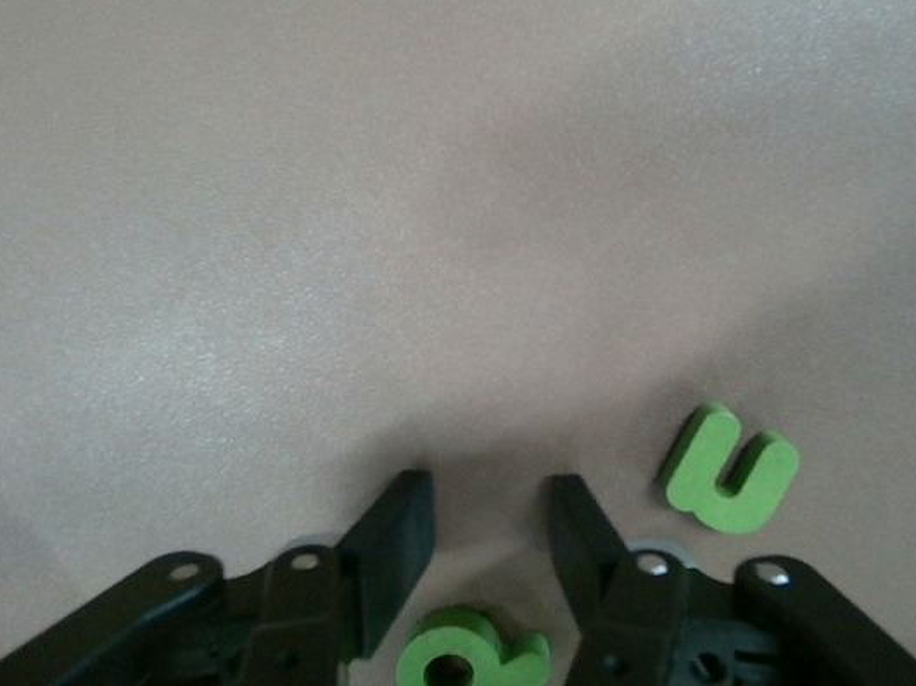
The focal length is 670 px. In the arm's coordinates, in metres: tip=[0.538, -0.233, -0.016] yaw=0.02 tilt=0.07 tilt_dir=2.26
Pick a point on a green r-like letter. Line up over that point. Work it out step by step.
Green r-like letter: pixel (467, 654)
Going straight down, the gripper lands at: (490, 531)
Gap right in the image ≈ -0.003 m
Gap up in the image ≈ -0.022 m
Image right, in the arm's axes = (cos(yaw), sin(yaw)) = (cos(0.02), sin(0.02)) = (1.000, 0.020)
Image up, in the arm's axes = (-sin(yaw), cos(yaw)) = (-0.020, 1.000)
Move = gap right × image right + gap up × image up = -0.003 × (1.000, 0.020) + (-0.022) × (-0.020, 1.000) = (-0.003, -0.022) m
New position = tip + move = (0.538, -0.233) + (-0.003, -0.022) = (0.535, -0.255) m
Distance to move = √((-0.003)² + (-0.022)²) = 0.022 m
Already lined up (within 0.02 m)? 0.022 ≥ 0.02, so no
